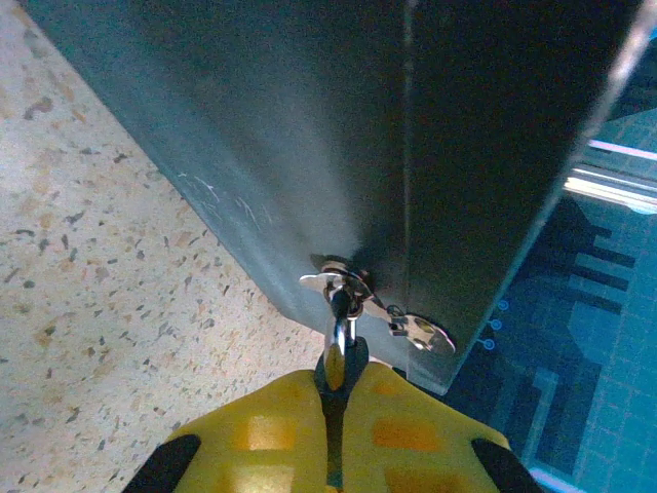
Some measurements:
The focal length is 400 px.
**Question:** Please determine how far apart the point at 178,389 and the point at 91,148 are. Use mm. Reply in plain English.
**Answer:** Close to 82 millimetres.

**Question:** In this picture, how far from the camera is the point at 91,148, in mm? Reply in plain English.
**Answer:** Close to 74 millimetres.

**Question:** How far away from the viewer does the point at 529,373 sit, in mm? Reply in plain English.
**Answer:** The camera is 650 millimetres from the point at 529,373.

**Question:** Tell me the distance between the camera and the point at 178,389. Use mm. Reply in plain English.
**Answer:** The camera is 125 millimetres from the point at 178,389.

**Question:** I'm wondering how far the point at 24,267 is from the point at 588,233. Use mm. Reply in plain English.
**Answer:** It's about 821 millimetres.

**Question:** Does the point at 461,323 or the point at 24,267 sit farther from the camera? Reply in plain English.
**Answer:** The point at 461,323 is deeper.

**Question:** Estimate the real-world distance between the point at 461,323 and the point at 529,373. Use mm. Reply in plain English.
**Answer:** About 662 millimetres.

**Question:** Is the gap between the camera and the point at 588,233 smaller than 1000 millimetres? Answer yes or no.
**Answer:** Yes.

